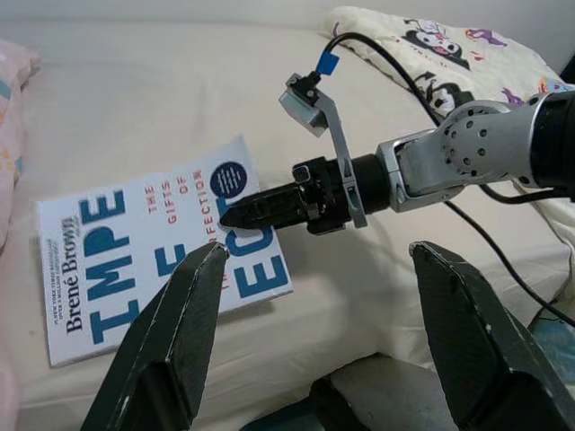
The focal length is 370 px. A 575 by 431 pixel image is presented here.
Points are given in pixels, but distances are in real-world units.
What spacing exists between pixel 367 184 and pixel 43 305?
0.917 ft

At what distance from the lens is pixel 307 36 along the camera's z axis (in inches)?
35.77

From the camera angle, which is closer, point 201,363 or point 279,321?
point 201,363

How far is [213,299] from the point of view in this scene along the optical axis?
0.097 m

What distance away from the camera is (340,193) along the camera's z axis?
288mm

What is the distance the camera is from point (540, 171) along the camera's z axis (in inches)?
8.78

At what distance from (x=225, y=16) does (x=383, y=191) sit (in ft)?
2.664

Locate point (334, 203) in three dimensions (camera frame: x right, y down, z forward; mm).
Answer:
(34, -9, 289)

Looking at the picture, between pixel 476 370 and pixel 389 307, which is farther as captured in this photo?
pixel 389 307

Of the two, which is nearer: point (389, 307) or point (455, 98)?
point (389, 307)

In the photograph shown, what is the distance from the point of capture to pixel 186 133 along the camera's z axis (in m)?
0.502

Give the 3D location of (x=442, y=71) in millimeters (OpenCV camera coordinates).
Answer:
(310, -293, 754)

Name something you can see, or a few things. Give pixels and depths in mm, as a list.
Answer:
- book (136, 260): 308 mm
- cartoon-print pillow (449, 54): 921 mm

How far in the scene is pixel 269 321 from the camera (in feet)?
1.025

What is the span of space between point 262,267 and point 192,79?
1.488ft

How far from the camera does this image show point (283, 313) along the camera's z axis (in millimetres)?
317

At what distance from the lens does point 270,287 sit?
0.295 metres

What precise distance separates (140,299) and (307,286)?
14.1 cm
